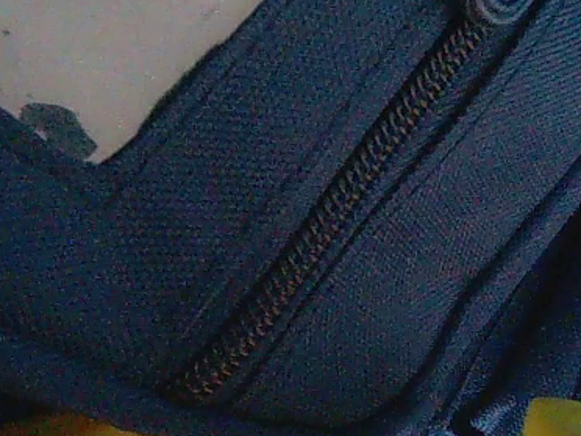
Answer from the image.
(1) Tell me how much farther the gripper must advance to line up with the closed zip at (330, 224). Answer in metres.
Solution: 0.011 metres.
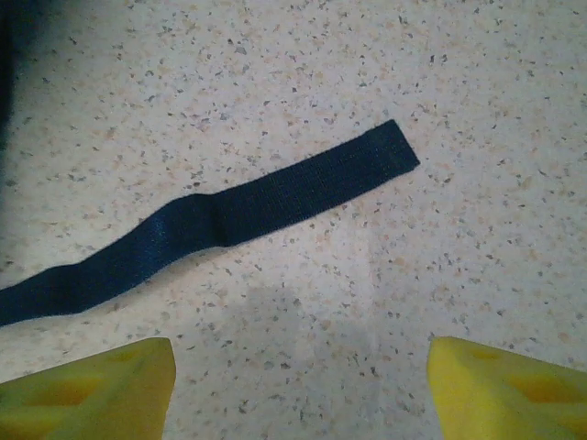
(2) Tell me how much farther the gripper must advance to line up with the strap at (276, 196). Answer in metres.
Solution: 0.075 metres.
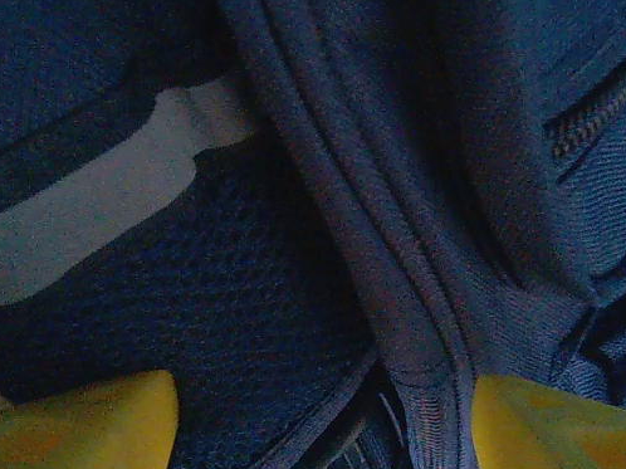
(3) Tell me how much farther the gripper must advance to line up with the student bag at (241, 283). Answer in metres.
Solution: 0.005 metres.
